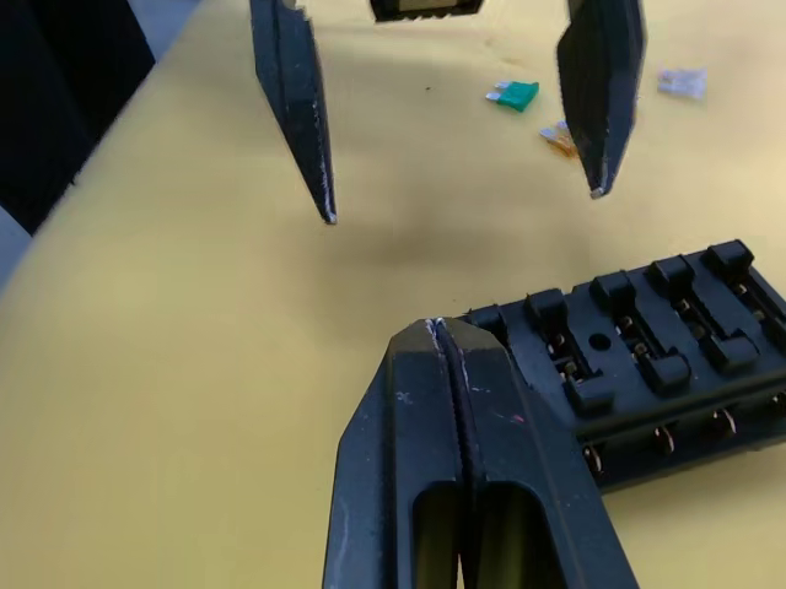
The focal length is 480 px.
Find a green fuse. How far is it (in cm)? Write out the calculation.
Position in the image: (517, 95)
Edges: (486, 94), (533, 97)
Size in the image = sqrt((533 - 486)**2 + (97 - 94)**2) = 47 px
Actual size ~ 2.0 cm
Depth = focal length * actual size / size in the image = 480 * 2.0 / 47 = 20.4 cm
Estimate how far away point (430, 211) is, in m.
0.16
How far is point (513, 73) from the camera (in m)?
0.22
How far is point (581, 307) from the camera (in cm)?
12.1
